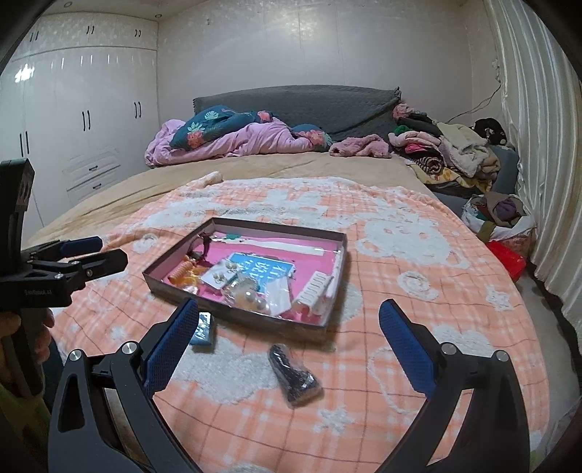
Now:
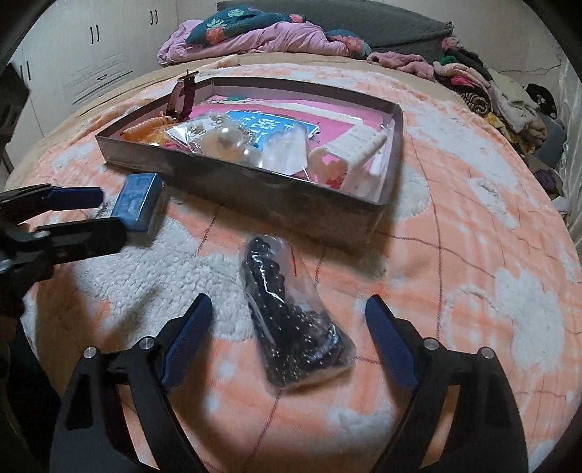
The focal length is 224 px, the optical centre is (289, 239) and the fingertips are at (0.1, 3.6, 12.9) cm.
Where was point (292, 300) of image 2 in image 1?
[293, 367]
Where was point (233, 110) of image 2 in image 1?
[235, 252]
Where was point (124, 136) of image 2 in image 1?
[170, 280]
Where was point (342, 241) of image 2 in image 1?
[311, 340]
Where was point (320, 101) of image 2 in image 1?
[293, 238]
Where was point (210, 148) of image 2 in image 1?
[241, 304]
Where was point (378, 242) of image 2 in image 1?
[330, 336]
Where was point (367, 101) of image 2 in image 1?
[325, 234]
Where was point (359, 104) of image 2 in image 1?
[320, 237]
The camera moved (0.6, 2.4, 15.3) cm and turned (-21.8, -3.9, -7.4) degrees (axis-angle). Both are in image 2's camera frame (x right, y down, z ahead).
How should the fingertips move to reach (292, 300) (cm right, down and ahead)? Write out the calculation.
Match in image 1: (293, 367)
Lens distortion: too large to triangulate
Estimated depth ≈ 8.9 cm
Right of the camera = (x − centre x) × depth / focal length = (292 − 289) × 8.9 / 224 = 0.1 cm
Down from the camera = (y − centre y) × depth / focal length = (300 − 239) × 8.9 / 224 = 2.4 cm
Offset = (right, down, depth) − fingertips = (0.1, 2.4, 8.9) − (0.1, 3.6, 12.9) = (0.0, -1.2, -4.0) cm
Between the fingers? no
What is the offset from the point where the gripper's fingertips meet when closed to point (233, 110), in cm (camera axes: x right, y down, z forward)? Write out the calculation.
Match in image 1: (235, 252)
Lens distortion: too large to triangulate
Estimated depth ≈ 25.0 cm
Right of the camera ≈ -7.2 cm
Down from the camera ≈ -16.8 cm
Offset = (right, down, depth) − fingertips = (-7.2, -16.8, 25.0) − (0.1, 3.6, 12.9) = (-7.3, -20.4, 12.1) cm
Between the fingers? no
